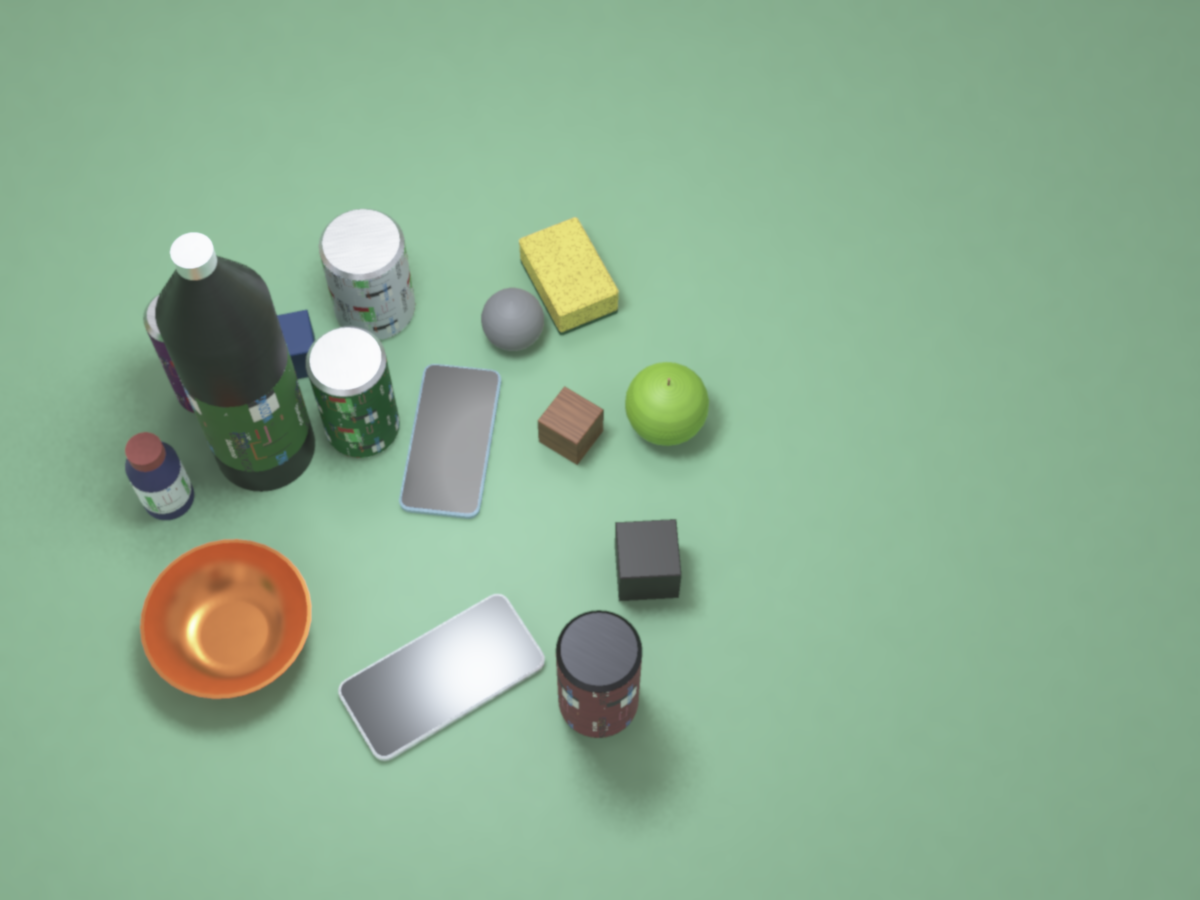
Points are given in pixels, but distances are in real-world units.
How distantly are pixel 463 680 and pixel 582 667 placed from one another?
153 mm

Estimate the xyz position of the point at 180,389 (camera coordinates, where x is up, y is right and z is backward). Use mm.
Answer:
(52, -363, -1473)

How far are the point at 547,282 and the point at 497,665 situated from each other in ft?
1.167

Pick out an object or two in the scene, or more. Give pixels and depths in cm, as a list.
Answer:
- can [598,673]: 127.9 cm
- phone [441,676]: 139.7 cm

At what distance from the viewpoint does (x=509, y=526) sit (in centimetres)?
146.7

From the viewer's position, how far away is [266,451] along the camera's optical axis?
4.653 feet

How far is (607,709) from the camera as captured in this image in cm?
131.5

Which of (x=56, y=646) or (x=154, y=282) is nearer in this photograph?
(x=56, y=646)

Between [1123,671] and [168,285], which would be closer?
[168,285]

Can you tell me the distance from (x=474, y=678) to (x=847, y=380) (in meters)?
0.433

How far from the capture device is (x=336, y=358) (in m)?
1.401

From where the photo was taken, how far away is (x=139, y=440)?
1.397 m

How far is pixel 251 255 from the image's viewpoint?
1.590m

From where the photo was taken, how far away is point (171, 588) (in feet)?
4.633

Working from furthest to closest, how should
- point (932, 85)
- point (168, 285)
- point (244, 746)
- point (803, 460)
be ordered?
point (932, 85), point (803, 460), point (244, 746), point (168, 285)

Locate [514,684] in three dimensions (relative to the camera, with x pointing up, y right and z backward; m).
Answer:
(-0.192, -0.070, -1.397)

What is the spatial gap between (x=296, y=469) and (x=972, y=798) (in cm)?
62.8

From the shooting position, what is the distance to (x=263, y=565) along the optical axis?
4.675 feet
